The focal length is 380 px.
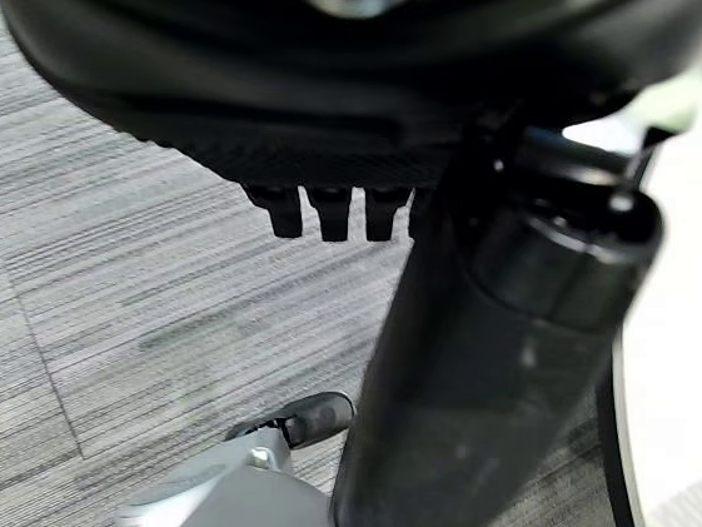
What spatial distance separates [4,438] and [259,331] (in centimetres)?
37.4

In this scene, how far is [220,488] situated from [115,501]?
49.3cm

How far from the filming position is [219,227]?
62.5cm

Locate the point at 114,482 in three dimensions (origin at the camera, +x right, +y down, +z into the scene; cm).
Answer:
(-33.2, 30.9, 52.3)

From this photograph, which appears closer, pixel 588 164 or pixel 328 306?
pixel 588 164

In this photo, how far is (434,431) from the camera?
5.9 centimetres

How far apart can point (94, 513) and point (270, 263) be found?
0.428 m

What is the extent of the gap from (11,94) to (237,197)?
39.8cm

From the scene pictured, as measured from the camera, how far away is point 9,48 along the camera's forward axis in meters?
0.670

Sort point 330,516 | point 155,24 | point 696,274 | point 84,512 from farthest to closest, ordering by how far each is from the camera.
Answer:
1. point 84,512
2. point 696,274
3. point 330,516
4. point 155,24

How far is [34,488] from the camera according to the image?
512 millimetres

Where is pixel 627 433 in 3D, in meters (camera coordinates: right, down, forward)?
(0.193, 0.118, 0.249)

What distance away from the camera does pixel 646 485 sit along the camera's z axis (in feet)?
0.791

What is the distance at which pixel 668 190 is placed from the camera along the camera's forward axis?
297 mm

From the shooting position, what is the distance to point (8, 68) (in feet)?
2.170

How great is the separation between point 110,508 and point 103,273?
0.336 metres

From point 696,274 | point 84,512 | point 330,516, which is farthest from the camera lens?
point 84,512

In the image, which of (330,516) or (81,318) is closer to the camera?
(330,516)

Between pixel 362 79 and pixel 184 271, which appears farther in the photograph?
pixel 184 271

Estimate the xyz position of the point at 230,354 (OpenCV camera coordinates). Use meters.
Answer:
(-0.182, 0.141, 0.577)

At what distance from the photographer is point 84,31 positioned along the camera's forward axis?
0.049 metres

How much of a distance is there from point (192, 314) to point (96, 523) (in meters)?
0.311

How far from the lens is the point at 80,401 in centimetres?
54.4
